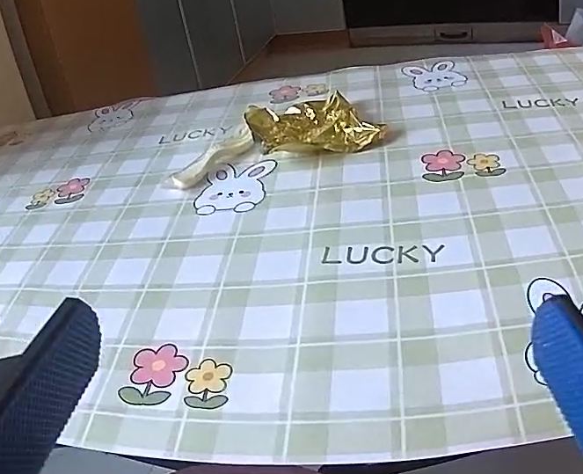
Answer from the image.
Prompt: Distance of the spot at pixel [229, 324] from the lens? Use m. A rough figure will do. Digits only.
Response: 0.38

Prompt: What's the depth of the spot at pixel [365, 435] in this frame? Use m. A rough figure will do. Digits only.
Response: 0.29

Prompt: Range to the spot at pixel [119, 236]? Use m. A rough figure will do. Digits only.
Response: 0.50

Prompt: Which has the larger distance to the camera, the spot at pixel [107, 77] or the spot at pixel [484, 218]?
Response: spot at pixel [107, 77]

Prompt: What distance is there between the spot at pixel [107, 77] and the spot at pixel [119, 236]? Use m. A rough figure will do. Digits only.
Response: 0.73

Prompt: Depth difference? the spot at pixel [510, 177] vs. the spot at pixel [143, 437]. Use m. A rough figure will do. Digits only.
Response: 0.14

